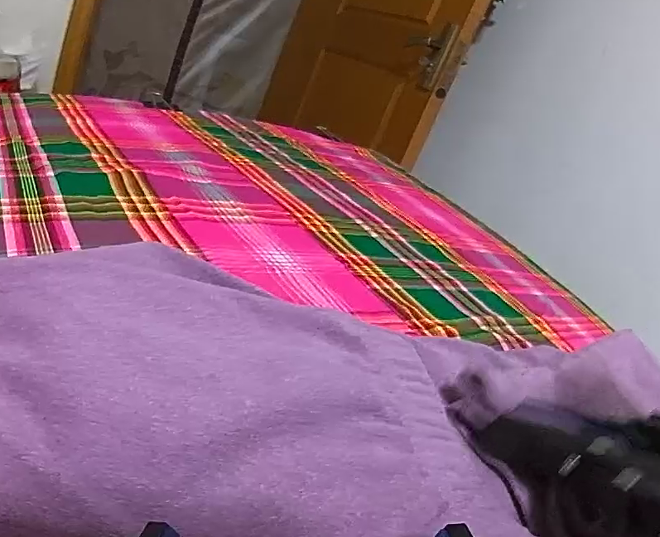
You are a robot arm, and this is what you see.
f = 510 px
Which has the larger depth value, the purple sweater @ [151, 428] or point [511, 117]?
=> point [511, 117]
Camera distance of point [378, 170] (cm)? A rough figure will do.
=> 68 centimeters
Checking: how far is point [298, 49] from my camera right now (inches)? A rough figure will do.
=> 73 inches
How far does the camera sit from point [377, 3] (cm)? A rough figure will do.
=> 141 centimeters
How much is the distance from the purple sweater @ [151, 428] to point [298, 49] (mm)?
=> 1945 millimeters
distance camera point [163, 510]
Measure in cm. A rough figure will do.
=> 11 centimeters
